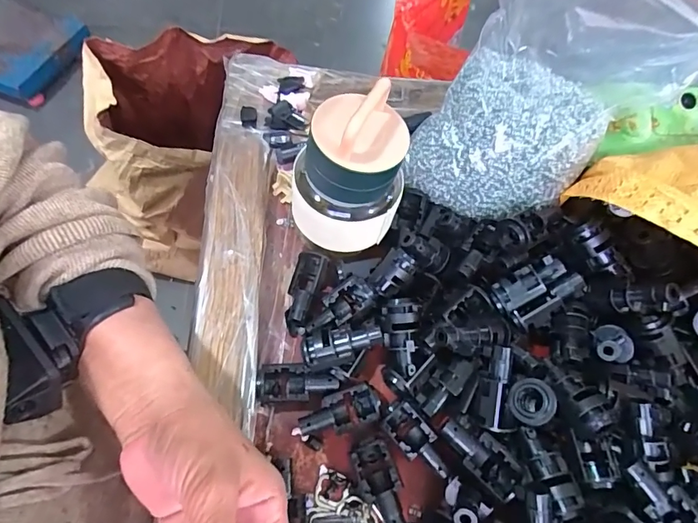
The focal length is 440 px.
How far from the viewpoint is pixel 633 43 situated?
0.304 metres

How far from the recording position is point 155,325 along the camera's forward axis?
248 mm

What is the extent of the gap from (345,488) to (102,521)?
14.2 centimetres

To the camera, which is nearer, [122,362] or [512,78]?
[122,362]

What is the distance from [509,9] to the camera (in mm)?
305

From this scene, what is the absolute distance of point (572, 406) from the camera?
27.1 centimetres

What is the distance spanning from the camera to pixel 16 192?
0.249 meters

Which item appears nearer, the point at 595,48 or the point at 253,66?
the point at 595,48

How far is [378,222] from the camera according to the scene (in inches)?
11.80

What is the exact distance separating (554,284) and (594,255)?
34mm

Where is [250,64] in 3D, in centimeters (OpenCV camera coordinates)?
(-9.1, -18.3, 40.5)

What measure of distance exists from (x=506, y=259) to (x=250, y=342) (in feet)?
0.614

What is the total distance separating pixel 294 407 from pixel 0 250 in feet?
0.652

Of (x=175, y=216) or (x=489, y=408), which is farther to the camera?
(x=175, y=216)

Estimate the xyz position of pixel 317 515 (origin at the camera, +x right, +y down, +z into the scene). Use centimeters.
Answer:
(-2.0, 15.8, 27.2)

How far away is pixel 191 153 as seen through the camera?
1.889ft

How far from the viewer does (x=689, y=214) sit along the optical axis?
25.1 centimetres

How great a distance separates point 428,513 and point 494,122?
0.848 feet

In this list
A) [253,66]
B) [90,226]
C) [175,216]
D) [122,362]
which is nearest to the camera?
[122,362]

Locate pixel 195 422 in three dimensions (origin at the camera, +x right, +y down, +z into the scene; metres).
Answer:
(-0.076, 0.080, 0.215)

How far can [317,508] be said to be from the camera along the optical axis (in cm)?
27.4

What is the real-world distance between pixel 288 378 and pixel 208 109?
2.054ft

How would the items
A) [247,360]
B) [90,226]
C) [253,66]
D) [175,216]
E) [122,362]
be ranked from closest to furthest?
1. [122,362]
2. [90,226]
3. [247,360]
4. [253,66]
5. [175,216]
